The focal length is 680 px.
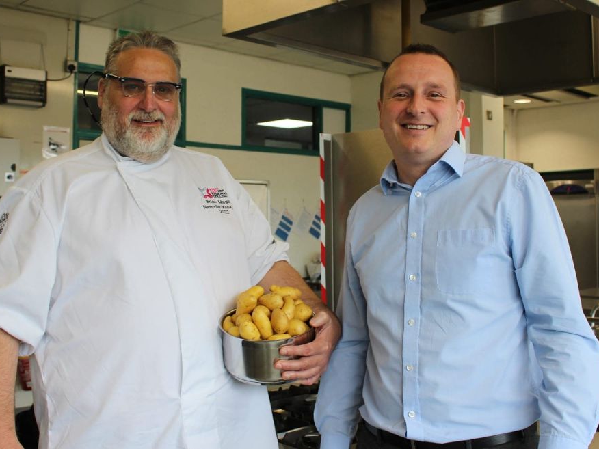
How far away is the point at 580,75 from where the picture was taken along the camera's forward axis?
268cm

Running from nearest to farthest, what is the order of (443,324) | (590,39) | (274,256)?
(443,324), (274,256), (590,39)

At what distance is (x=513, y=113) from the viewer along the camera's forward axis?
30.4ft

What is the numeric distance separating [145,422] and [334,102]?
6.50 meters

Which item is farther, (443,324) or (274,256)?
(274,256)

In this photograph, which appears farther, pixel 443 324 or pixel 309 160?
pixel 309 160

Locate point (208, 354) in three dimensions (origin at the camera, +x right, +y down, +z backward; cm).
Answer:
(-22, 31, -162)

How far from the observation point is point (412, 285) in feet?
5.04

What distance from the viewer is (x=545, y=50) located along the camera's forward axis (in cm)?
277

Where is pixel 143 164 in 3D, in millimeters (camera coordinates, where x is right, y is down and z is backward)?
(-401, -155, -1731)

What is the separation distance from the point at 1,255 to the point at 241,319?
0.56m

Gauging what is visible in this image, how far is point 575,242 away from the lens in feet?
27.6

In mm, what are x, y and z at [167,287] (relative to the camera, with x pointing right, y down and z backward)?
(-312, 149, -1594)

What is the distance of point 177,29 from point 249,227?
4356 millimetres

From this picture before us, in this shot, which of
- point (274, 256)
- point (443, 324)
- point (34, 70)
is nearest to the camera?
point (443, 324)

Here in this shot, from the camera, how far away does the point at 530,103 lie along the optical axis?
855 cm

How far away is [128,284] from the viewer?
155cm

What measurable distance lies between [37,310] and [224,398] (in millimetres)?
493

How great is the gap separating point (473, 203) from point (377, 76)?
248 inches

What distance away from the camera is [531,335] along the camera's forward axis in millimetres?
1472

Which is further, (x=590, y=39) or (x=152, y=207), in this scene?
(x=590, y=39)

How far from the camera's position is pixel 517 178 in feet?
4.91

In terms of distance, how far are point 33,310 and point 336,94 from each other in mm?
6524
